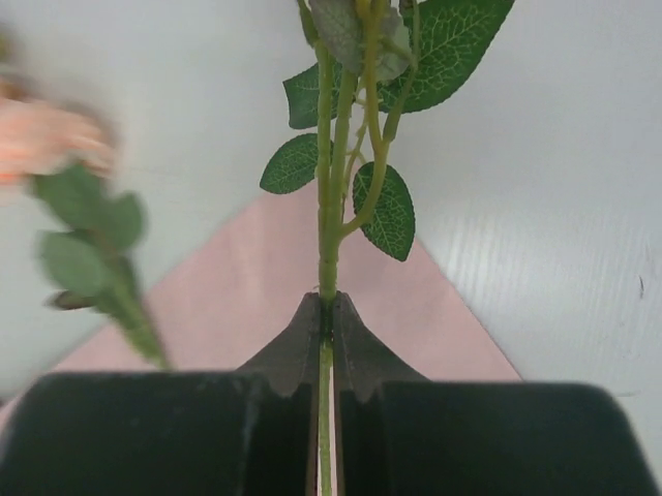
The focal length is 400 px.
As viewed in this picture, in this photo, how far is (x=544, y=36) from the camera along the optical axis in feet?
0.76

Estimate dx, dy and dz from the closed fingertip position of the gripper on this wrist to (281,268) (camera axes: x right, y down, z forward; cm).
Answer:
(-3.2, -0.4, 12.9)

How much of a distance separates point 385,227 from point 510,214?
141 millimetres

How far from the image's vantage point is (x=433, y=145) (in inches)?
9.79

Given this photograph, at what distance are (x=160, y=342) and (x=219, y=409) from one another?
0.30 meters

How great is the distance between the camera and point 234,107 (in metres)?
0.27

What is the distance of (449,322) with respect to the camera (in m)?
0.26

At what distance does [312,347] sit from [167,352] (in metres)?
0.24

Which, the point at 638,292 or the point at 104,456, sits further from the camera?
the point at 638,292

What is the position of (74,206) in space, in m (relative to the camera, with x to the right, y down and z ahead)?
(-0.167, -0.027, 0.261)

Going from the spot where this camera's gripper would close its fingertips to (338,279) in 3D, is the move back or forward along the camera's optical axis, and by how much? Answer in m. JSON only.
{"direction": "forward", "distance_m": 0.123}

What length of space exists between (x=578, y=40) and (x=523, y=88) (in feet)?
0.12

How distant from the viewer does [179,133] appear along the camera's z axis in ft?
0.91

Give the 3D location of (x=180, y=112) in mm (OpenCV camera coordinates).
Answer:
(-103, -93, 275)

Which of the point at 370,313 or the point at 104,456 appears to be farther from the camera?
the point at 370,313

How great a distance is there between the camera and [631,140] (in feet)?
0.75

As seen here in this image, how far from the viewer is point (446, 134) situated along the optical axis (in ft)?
0.81

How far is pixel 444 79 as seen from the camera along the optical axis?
110 mm

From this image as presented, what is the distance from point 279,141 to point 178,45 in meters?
0.09

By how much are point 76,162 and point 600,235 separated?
324 millimetres

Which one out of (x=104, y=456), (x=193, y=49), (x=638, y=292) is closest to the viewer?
(x=104, y=456)

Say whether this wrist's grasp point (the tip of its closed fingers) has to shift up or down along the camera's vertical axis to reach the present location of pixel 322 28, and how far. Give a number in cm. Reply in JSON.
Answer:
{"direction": "up", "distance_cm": 6.9}

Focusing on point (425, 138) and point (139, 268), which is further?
point (139, 268)

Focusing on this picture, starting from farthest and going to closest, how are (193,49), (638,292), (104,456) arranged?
(193,49), (638,292), (104,456)

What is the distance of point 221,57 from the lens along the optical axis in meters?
0.27

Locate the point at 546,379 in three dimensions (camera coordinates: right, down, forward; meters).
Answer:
(0.018, 0.011, 0.033)

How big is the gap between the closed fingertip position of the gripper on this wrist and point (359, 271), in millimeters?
121
